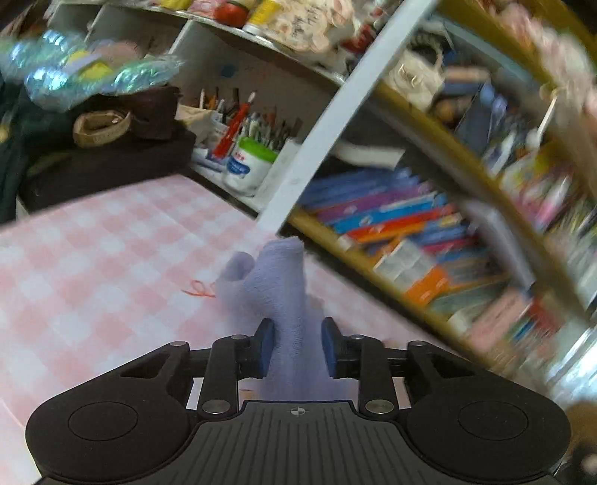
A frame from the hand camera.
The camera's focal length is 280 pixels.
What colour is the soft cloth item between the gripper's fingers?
Pale lavender
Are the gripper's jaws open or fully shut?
Partly open, with cloth between them
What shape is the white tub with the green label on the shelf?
It is roughly cylindrical.
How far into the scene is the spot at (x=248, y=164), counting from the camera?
20.4 in.
